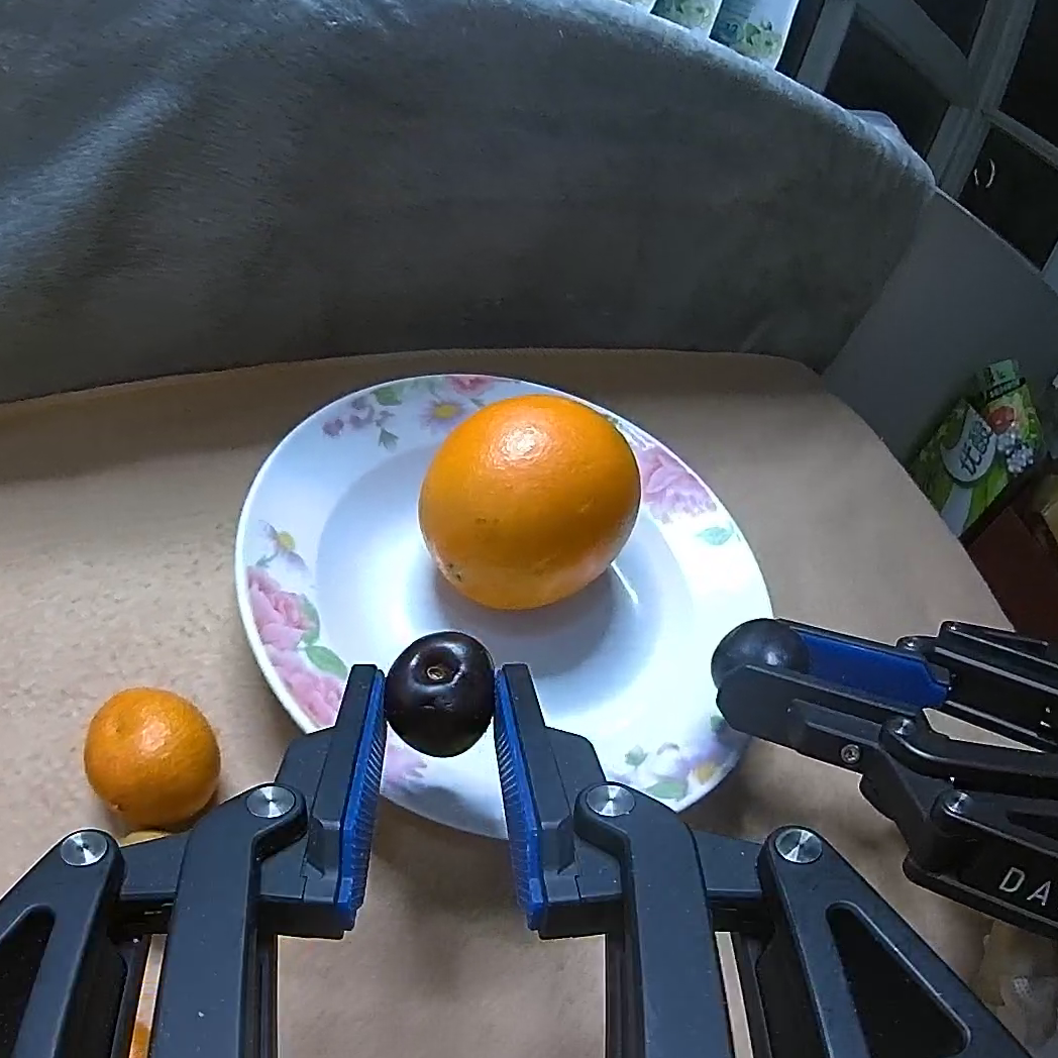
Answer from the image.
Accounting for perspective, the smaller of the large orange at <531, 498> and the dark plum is the dark plum.
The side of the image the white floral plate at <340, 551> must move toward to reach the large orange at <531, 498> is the right.
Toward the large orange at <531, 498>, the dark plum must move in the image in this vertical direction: up.
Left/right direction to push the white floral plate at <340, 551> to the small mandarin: left.
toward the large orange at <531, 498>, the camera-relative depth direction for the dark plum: farther
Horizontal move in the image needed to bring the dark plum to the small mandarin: left.
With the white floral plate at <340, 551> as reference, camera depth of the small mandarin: closer.
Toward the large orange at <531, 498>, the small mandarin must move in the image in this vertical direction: up.
